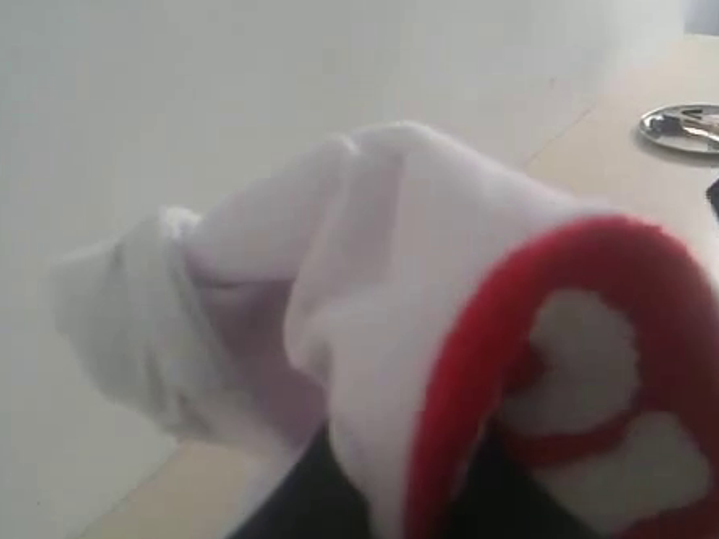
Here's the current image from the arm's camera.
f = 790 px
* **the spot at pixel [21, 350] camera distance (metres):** 0.7
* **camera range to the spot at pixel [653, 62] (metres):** 1.9
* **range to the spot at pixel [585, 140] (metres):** 1.5
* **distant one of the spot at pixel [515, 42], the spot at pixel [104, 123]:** spot at pixel [515, 42]
